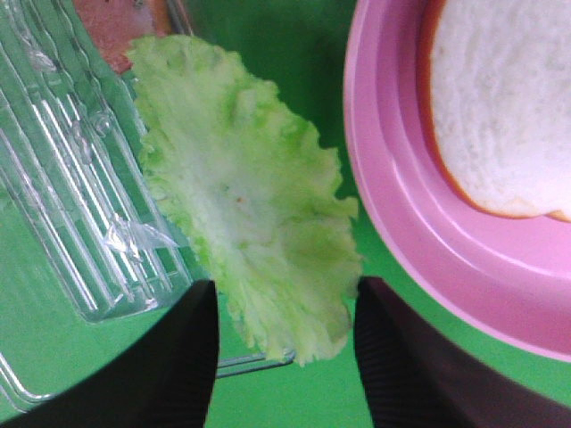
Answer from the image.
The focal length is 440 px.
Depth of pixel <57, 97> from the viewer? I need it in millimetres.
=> 190 millimetres
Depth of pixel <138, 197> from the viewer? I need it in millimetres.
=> 201 millimetres
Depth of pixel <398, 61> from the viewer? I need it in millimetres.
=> 157 millimetres
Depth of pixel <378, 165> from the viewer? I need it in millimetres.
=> 160 millimetres
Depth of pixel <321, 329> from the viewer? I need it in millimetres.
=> 132 millimetres
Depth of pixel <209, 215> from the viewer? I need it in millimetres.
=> 156 millimetres
